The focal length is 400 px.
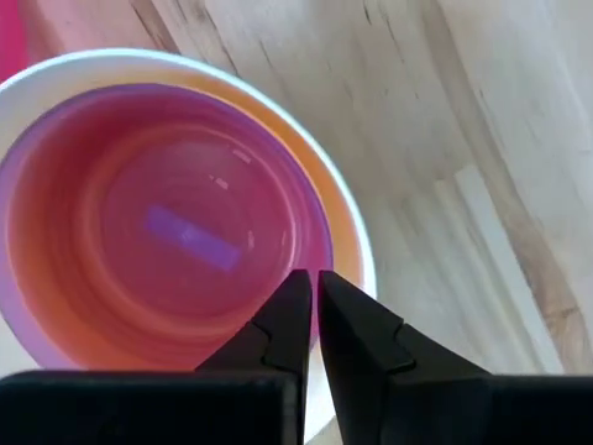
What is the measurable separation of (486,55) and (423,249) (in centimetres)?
8.9

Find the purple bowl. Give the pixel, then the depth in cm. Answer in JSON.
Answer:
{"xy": [157, 229], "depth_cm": 17.2}

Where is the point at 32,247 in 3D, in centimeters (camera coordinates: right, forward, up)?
(-10.2, 14.9, -1.0)

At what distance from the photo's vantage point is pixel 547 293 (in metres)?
0.193

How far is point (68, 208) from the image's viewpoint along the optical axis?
0.512ft

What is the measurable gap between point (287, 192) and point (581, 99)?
13.1 centimetres

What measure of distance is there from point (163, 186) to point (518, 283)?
0.555ft

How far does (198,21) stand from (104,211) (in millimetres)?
96

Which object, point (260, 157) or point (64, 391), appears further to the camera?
point (260, 157)

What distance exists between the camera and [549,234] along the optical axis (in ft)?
0.613

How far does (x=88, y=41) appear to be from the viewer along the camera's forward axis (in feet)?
0.616

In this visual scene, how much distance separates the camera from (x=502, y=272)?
0.193 m

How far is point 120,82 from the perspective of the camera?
0.426 feet

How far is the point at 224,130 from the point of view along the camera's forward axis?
0.155 m

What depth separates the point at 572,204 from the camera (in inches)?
7.21

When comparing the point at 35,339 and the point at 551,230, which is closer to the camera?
the point at 35,339

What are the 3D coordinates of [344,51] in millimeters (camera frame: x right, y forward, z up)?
(21, 179, 76)

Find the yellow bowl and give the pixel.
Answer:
(339, 216)

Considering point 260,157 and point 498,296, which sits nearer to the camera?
point 260,157
